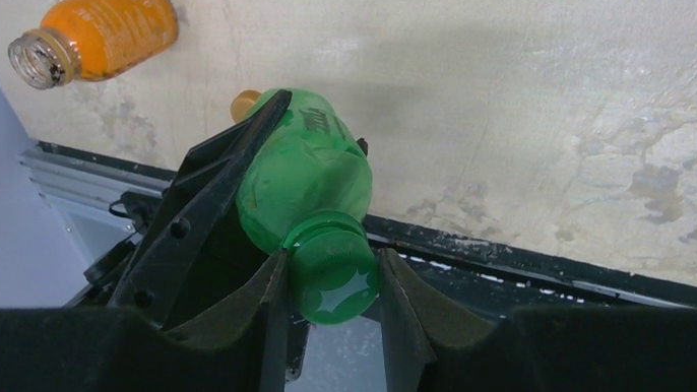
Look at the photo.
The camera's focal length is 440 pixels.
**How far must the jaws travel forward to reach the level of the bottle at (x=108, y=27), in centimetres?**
About 21.3 cm, forward only.

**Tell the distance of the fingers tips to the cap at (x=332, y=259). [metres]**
Around 0.010 m, I'd say.

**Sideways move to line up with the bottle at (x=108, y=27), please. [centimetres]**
Looks like 16.3 cm to the left.

